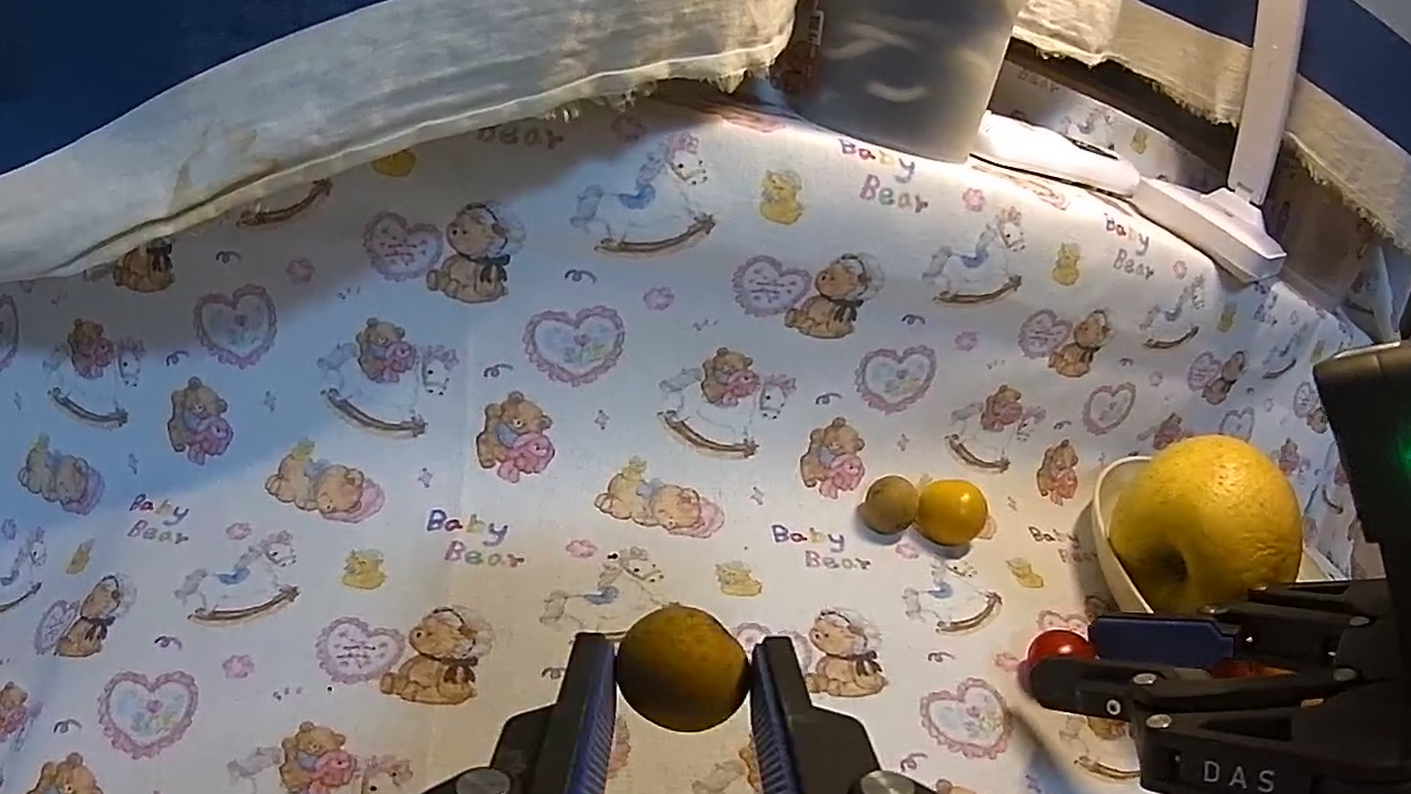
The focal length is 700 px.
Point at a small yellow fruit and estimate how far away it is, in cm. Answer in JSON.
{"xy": [680, 667], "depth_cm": 11.6}
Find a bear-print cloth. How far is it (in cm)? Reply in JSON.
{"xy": [183, 543], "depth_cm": 21.1}
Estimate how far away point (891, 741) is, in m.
0.199
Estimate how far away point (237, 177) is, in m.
0.149
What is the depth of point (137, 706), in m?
0.157
